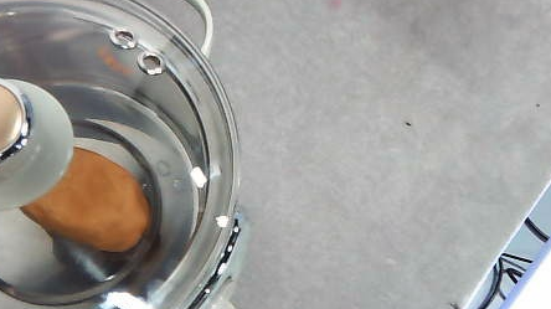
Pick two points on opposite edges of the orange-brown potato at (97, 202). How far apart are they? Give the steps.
Actual size ≈ 5.5 cm
Edge pixels: (69, 239), (123, 169)
Size in pixels = sqrt((123 - 69)^2 + (239 - 169)^2) = 88 px
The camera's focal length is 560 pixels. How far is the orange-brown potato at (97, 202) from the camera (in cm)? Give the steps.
Distance = focal length * actual size / size in pixels = 560 * 5.5 / 88 = 35.0 cm
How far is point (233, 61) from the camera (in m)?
0.504
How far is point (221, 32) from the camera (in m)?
0.510
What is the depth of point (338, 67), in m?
0.514
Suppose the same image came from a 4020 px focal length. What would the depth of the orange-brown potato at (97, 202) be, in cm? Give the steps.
Distance = focal length * actual size / size in pixels = 4020 * 5.5 / 88 = 251.2 cm
